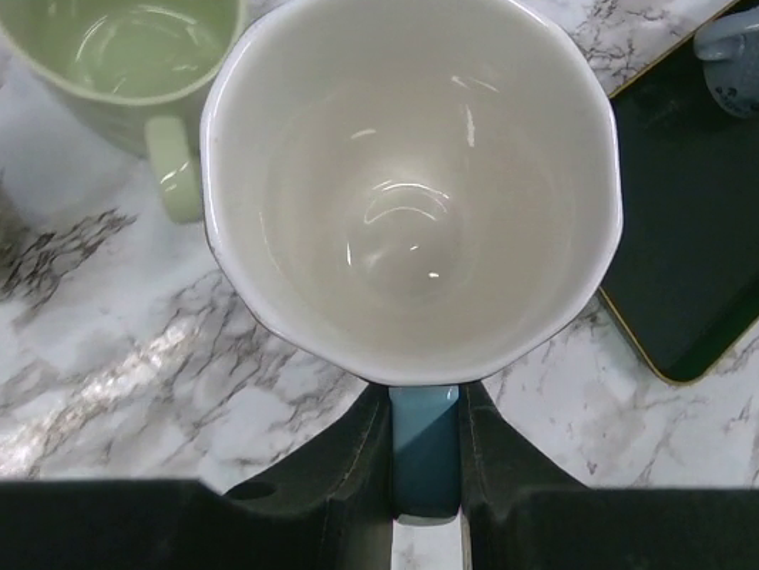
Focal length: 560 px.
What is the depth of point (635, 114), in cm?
37.3
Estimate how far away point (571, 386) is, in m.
0.356
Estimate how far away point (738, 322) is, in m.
0.383
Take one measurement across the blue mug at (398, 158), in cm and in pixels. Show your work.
Actual size ≈ 7.9 cm
Edges: (288, 5), (533, 346)
Apparent size = √((533 - 288)² + (346 - 5)²) = 420 px
